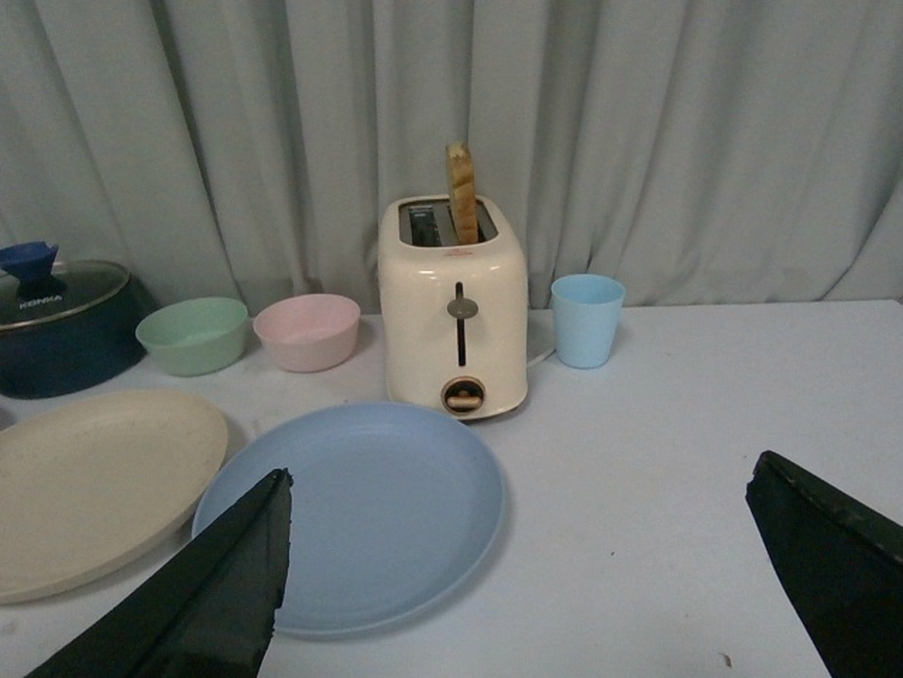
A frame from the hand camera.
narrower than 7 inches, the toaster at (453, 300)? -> yes
